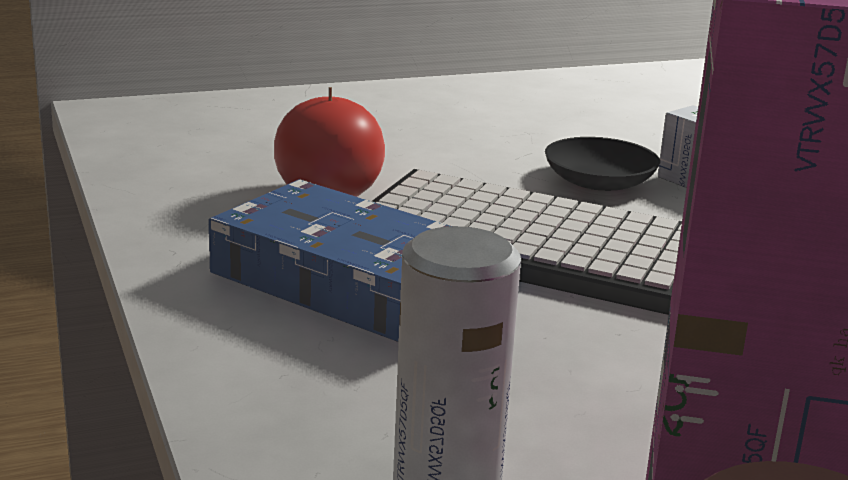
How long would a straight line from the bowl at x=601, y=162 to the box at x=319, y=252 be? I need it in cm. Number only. 35.3
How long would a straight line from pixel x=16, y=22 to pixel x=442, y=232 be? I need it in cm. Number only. 366.3
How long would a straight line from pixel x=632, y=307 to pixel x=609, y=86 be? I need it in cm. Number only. 50.1
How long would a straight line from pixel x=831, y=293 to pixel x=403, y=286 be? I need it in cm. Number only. 19.2
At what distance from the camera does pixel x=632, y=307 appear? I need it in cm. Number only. 80.1
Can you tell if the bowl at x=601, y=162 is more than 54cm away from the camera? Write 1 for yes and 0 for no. 1
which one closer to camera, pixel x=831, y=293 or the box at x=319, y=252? pixel x=831, y=293
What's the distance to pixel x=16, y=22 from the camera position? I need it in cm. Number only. 391.6
